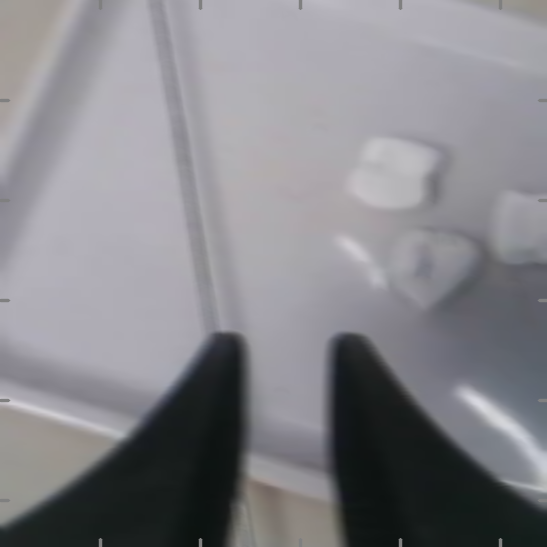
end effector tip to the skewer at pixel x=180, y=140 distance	14.7 cm.
